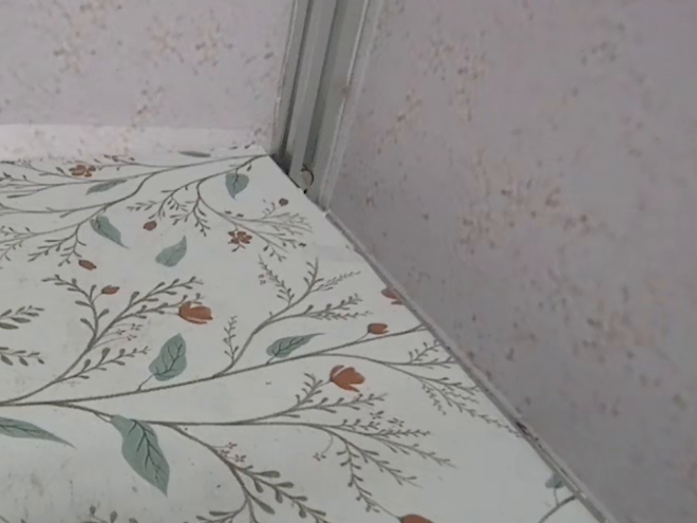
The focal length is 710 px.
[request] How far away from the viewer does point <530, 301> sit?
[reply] Maybe 392 millimeters.
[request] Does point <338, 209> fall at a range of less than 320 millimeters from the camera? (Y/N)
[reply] N
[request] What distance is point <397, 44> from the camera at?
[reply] I'd estimate 478 millimeters.
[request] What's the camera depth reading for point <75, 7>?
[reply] Point <75, 7> sits about 438 millimeters away.
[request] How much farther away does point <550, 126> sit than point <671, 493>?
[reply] 53 millimeters.
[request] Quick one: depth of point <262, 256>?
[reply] The depth is 378 millimeters.
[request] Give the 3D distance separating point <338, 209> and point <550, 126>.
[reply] 186 millimeters
